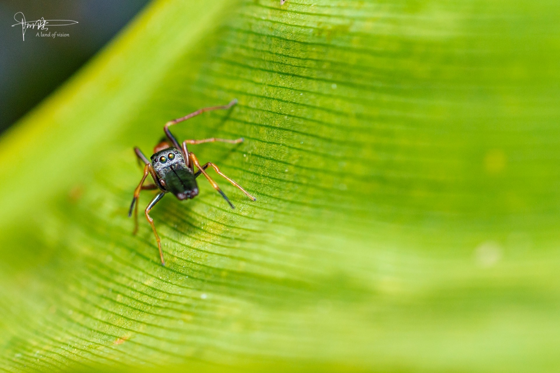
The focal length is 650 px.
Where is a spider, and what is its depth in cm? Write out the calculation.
Position in the image: (177, 170)
Opposite edges: (133, 233), (233, 99)
Size in the image = √((233 - 133)² + (233 - 99)²) = 167 px
True size ≈ 1.3 cm
Depth = focal length × true size / size in the image = 650 × 1.3 / 167 = 5.1 cm
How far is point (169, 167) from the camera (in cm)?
5.0
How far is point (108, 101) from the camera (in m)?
0.06
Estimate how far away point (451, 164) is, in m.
0.04
